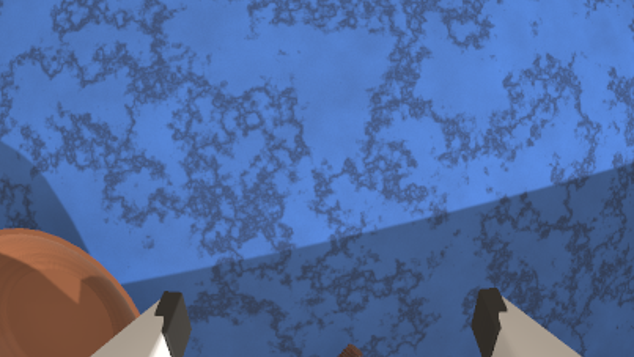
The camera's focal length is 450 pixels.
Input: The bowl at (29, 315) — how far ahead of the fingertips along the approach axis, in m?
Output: approx. 0.061 m
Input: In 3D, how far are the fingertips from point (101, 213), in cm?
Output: approx. 16.2 cm
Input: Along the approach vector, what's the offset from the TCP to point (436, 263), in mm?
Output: approx. 117 mm
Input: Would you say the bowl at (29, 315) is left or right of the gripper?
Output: left
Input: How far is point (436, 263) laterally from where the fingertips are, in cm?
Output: 6.6 cm right
